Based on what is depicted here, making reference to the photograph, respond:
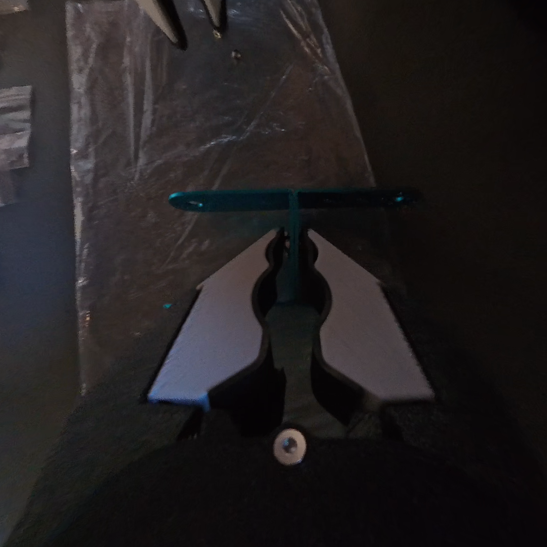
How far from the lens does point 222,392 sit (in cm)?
6.7

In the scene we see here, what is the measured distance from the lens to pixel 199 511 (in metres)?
0.047

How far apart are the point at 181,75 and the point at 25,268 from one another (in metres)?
0.150

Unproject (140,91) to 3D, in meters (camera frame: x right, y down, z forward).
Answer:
(-0.085, -0.119, 0.189)

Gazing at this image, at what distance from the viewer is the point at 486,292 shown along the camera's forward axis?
148 mm

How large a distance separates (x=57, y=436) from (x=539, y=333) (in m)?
0.248

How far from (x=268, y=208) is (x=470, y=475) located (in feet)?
0.441

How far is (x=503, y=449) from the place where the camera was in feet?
0.176

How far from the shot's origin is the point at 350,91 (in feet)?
0.578

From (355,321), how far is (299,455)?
0.128 feet

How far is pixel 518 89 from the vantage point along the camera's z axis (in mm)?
166

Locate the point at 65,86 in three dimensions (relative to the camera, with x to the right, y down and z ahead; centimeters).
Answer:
(-13.5, -12.3, 19.5)

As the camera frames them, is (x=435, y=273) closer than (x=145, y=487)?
No

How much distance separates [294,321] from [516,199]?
14.5 centimetres

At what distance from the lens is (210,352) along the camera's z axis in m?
0.076

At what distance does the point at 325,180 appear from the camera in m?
0.167

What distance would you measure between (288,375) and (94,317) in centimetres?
10.8

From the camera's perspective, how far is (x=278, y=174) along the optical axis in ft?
0.560

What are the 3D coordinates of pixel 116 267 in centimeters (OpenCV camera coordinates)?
(-8.6, -0.4, 16.9)

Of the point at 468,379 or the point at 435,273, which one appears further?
the point at 435,273
